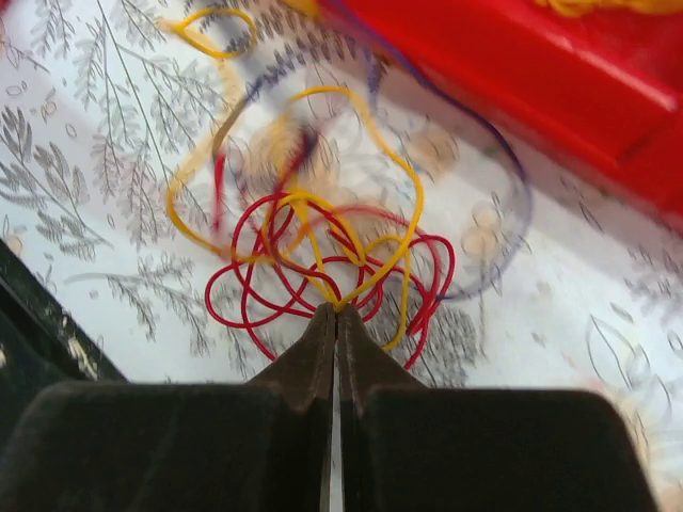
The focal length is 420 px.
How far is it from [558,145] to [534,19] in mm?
34

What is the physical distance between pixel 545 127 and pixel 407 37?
0.161 ft

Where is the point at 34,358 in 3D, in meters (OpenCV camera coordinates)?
(-0.146, 0.047, 0.197)

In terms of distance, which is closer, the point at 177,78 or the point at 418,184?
the point at 418,184

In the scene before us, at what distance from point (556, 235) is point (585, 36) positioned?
0.069 meters

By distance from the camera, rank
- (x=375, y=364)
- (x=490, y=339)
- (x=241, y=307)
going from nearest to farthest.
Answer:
(x=375, y=364) < (x=490, y=339) < (x=241, y=307)

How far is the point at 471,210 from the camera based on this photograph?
0.502 feet

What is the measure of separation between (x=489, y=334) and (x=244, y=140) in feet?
0.400

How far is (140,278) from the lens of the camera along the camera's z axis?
0.180 metres

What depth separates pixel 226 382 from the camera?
170 millimetres

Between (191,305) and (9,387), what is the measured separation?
10.8 centimetres

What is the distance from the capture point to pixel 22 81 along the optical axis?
197 mm

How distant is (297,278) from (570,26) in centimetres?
13.3

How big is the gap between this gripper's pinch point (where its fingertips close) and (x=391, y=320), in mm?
22

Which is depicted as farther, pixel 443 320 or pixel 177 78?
pixel 177 78

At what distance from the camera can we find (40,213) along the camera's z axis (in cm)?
19.2

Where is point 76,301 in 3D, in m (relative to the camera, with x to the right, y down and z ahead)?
(-0.119, 0.018, 0.186)

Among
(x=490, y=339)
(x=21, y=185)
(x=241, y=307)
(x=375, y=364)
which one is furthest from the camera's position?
(x=21, y=185)

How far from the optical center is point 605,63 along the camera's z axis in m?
0.105

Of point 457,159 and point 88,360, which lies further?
point 88,360

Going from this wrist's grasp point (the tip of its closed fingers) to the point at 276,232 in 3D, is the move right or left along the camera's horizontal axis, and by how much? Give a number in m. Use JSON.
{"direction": "left", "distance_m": 0.025}

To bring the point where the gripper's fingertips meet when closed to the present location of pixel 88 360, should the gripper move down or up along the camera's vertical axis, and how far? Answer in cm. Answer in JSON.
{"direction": "down", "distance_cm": 2.9}

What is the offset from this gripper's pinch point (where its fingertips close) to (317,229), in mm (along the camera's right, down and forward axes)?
(-8, -31, 15)

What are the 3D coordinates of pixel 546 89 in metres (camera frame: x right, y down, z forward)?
(0.056, -0.047, 0.114)

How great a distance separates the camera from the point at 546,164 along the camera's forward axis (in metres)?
0.148

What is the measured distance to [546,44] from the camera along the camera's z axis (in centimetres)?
10.8

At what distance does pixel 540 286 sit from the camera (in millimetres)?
147
